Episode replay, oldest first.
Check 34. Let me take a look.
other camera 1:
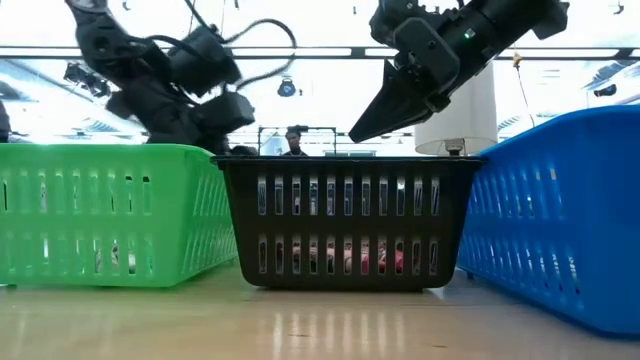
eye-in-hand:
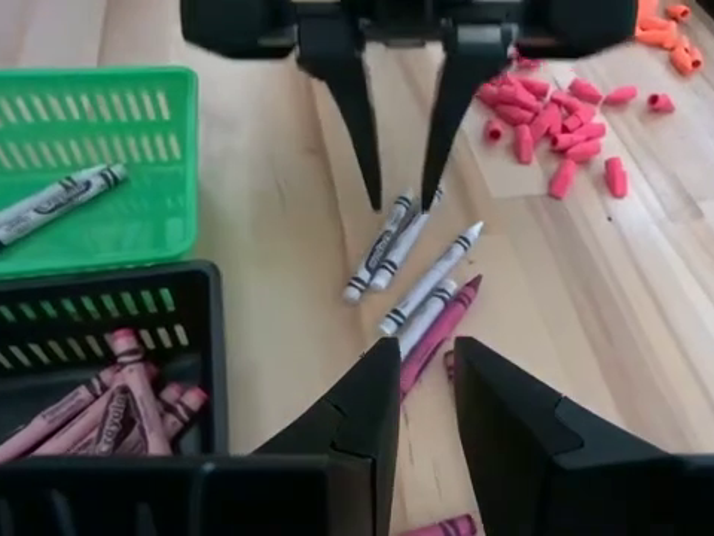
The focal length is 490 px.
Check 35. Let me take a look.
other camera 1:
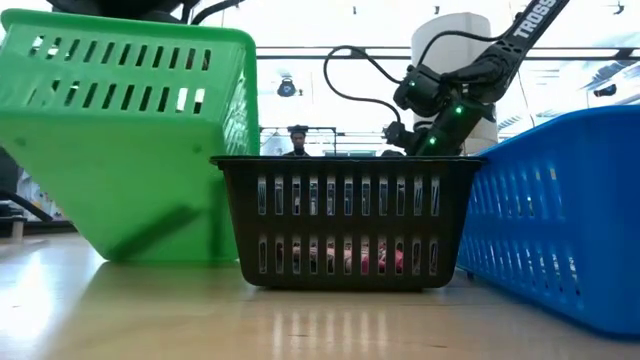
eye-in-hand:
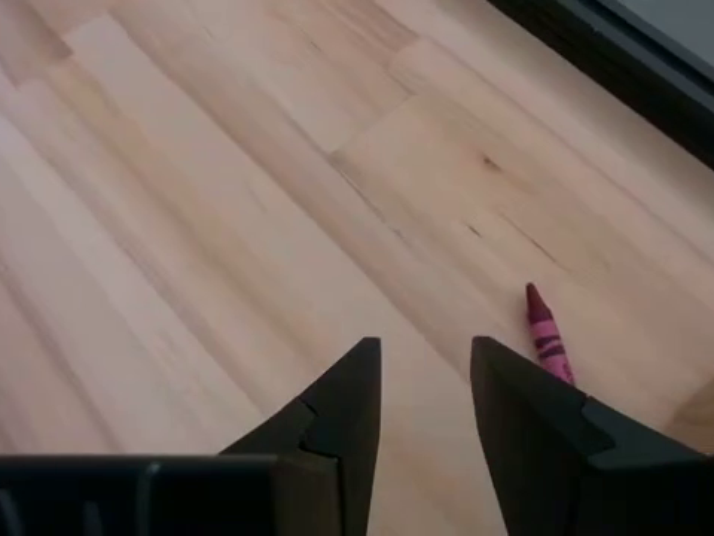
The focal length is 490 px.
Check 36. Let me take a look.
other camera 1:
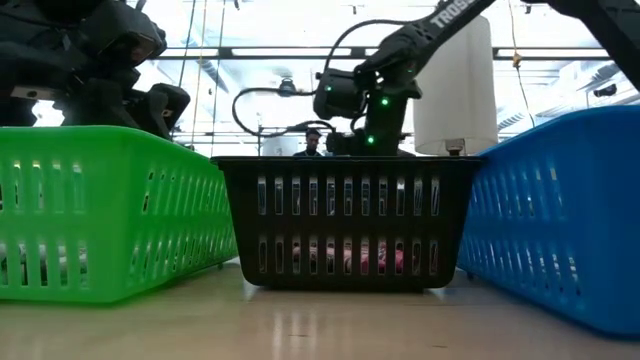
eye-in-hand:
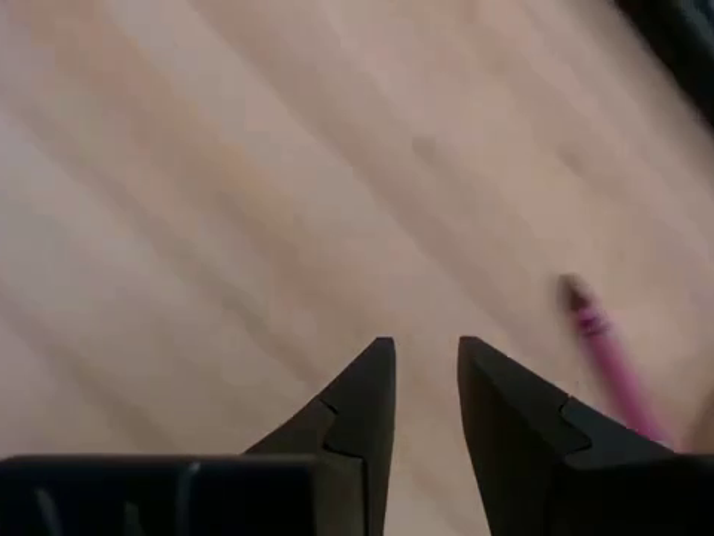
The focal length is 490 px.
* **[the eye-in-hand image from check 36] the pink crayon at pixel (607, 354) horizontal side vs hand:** right
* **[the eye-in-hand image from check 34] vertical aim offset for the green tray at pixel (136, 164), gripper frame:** 17 mm up
